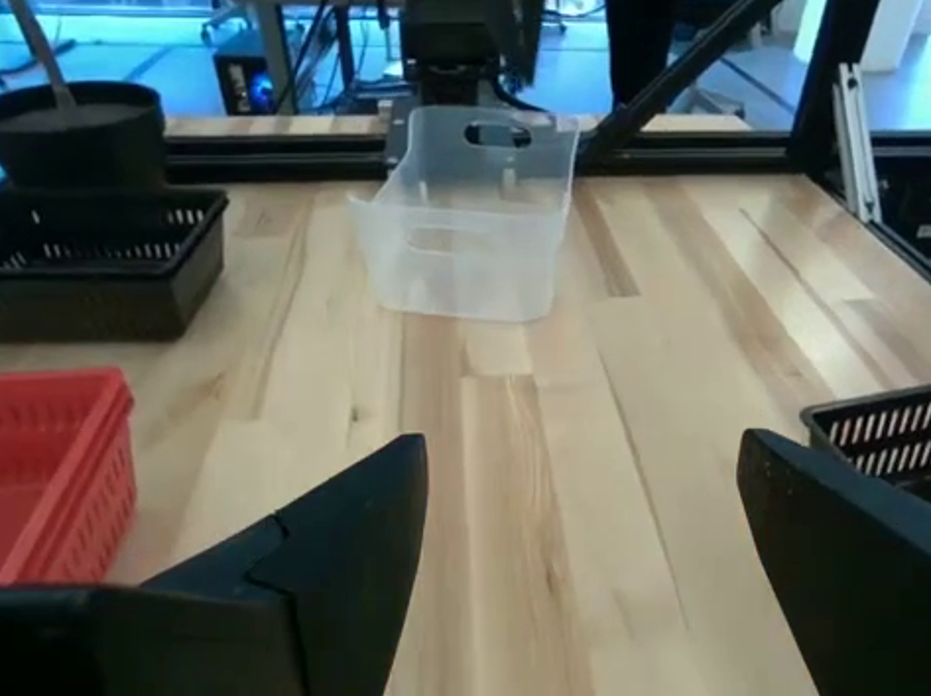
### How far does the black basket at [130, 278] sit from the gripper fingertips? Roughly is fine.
35 centimeters

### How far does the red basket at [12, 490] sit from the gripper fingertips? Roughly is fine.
30 centimeters

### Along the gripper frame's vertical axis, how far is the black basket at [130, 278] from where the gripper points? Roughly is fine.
3 centimeters down

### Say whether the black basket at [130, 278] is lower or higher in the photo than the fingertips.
higher

